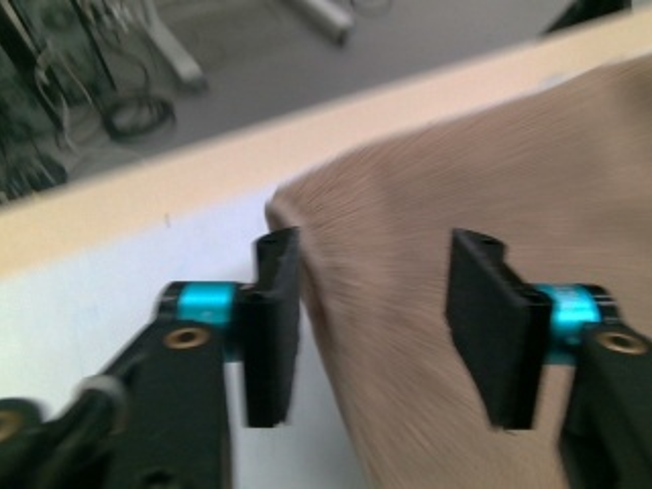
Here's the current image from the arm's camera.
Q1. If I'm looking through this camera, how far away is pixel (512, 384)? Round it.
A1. approximately 0.07 m

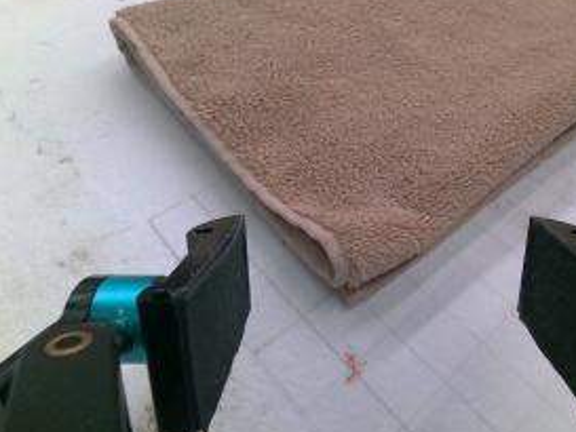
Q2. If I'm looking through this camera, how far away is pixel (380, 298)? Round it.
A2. approximately 0.16 m

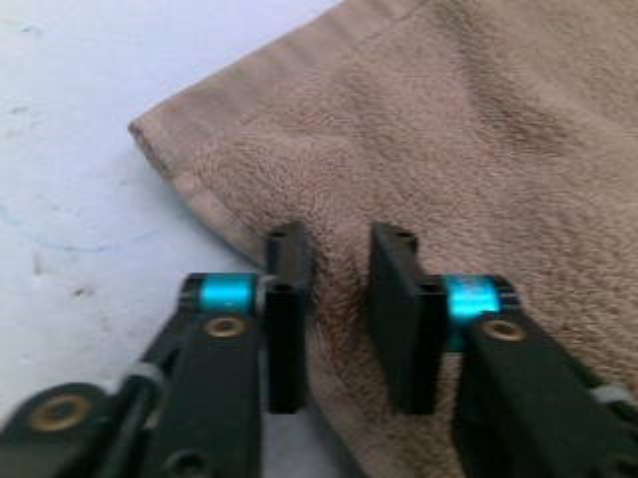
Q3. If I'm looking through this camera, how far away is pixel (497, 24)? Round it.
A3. approximately 0.15 m

